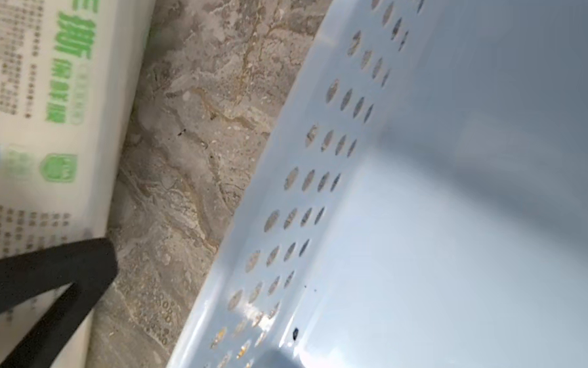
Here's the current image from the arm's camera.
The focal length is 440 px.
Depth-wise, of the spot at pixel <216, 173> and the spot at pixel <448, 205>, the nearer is the spot at pixel <448, 205>.
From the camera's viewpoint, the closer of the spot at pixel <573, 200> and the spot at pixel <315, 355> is the spot at pixel <573, 200>.
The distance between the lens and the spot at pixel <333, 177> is one hundred seventy-eight millimetres.
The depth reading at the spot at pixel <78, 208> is one hundred fifty-one millimetres.
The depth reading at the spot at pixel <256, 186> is one hundred thirty-seven millimetres.
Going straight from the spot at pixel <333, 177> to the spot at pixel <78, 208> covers ninety-six millimetres.
